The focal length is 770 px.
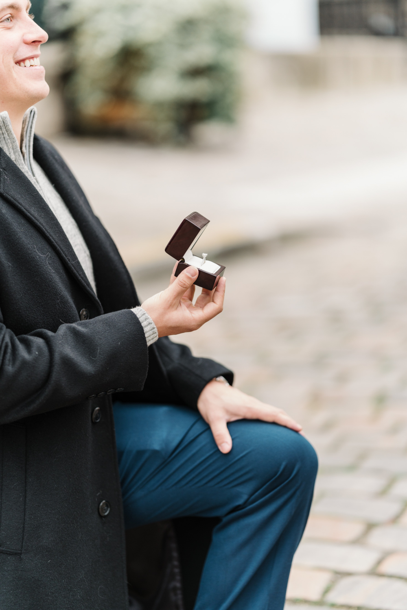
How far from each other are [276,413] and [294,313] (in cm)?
364

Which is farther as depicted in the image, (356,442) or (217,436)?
(356,442)

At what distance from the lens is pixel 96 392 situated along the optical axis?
150 cm

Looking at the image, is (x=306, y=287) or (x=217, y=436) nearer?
(x=217, y=436)

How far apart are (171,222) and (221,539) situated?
670 centimetres

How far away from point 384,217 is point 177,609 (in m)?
7.42

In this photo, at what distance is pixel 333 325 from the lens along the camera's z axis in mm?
5086

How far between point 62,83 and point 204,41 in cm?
246

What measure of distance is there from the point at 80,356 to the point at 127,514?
0.55m

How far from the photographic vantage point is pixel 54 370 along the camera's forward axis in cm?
141

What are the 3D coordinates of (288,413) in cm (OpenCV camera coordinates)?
(41, 53, 374)

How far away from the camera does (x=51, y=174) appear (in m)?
1.84

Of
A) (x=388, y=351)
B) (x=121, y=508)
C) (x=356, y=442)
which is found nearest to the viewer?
(x=121, y=508)

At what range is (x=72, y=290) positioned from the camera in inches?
64.2

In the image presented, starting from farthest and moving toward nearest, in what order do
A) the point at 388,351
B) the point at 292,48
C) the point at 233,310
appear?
the point at 292,48
the point at 233,310
the point at 388,351

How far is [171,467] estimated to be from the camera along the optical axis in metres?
1.77

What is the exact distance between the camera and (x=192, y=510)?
1808 mm

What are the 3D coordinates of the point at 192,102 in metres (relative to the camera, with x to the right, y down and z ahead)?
(-0.17, -3.27, 12.39)

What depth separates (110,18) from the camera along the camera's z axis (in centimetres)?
1179

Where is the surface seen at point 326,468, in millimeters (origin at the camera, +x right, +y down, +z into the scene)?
(502, 671, 3141)

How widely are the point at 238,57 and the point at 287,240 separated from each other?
17.3ft

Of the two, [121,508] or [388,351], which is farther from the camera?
[388,351]

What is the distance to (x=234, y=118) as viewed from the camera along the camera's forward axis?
1266cm
